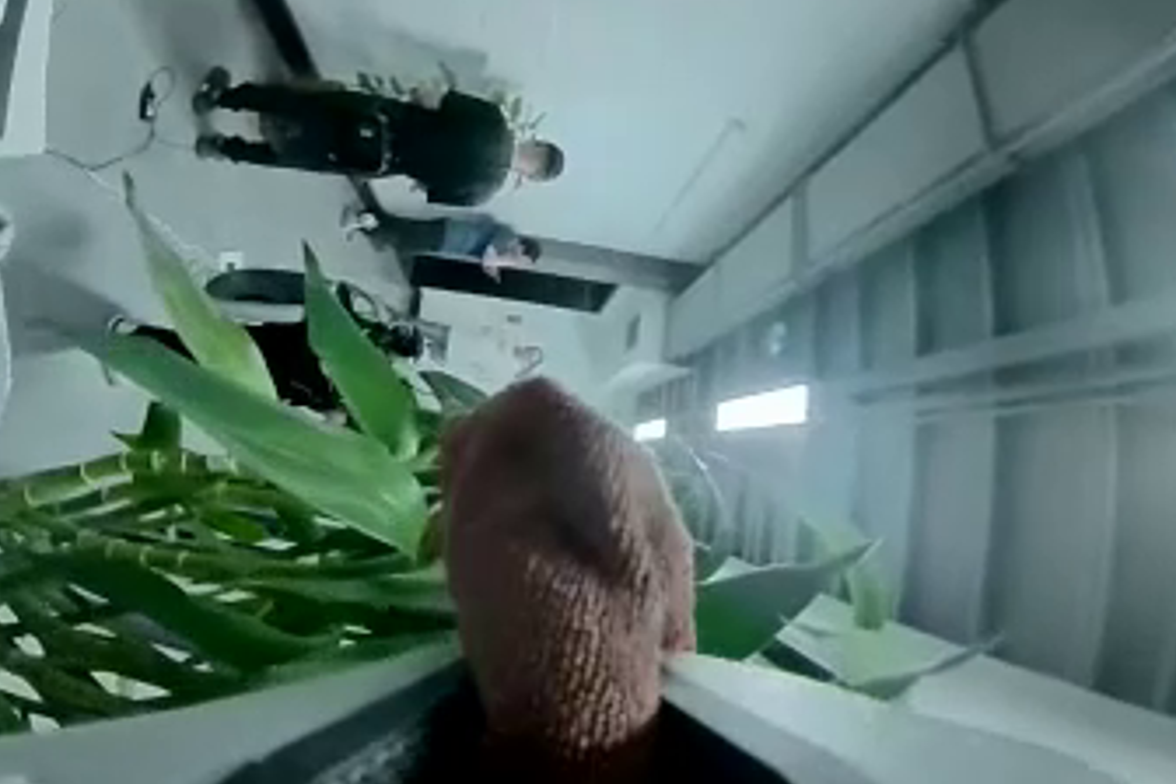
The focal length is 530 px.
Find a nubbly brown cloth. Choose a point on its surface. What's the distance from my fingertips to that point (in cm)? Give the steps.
Where the fingertips would meet: at (529, 623), depth ≈ 10.7 cm
Nubbly brown cloth: at (558, 551), depth ≈ 8.4 cm
Ahead = object depth - fingertip depth = 8.4 - 10.7 = -2.3 cm
Right of the fingertips ≈ 0.6 cm
Down from the fingertips ≈ -2.4 cm
Total distance = √(ahead² + right² + down²) = √((-2.3)² + 0.6² + (-2.4)²) = 3.4 cm
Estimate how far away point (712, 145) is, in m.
3.111
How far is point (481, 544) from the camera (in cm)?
8.8
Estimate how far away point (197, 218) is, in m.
2.188
